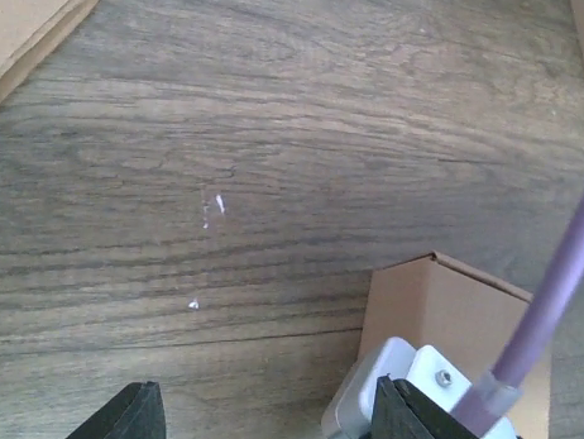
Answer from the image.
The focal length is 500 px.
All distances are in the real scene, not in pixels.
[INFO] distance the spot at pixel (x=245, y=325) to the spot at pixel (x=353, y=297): 0.079 m.
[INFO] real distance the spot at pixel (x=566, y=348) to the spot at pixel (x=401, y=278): 0.201 m.
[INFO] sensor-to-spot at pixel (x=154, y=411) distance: 0.095 m.
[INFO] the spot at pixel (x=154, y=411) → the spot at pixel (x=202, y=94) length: 0.252 m.
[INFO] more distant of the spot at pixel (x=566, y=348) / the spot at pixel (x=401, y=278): The spot at pixel (x=566, y=348).
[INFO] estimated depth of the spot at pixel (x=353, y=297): 0.329 m.
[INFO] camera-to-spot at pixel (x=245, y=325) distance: 0.290 m.
